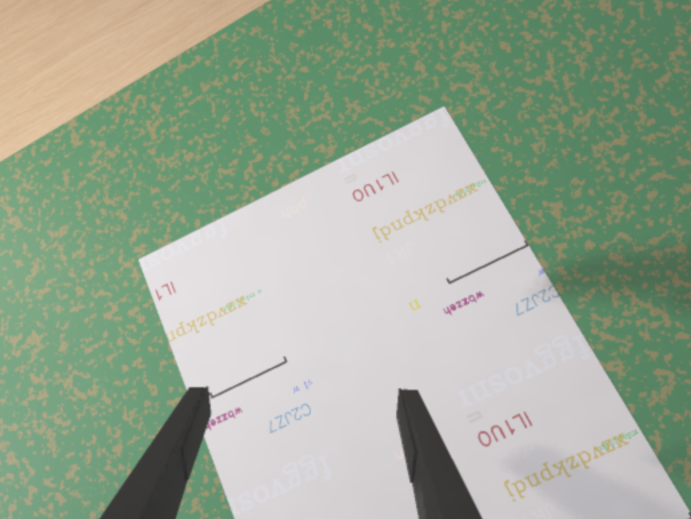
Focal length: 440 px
<question>Checking: how far is the spot at (331, 296) from my camera right now? Measure in m. Just the number.</question>
<answer>0.251</answer>
<question>how about the spot at (607, 71), is it farther than 0.6 m from the camera
Answer yes or no.</question>
<answer>No.</answer>
<question>Compute the depth of the spot at (448, 218) in camera coordinates. Measure in m. Just the number.</question>
<answer>0.254</answer>
<question>In three-dimensional space, how far apart are the spot at (448, 218) and the spot at (431, 192)? Measure in m. Just the number.</question>
<answer>0.018</answer>
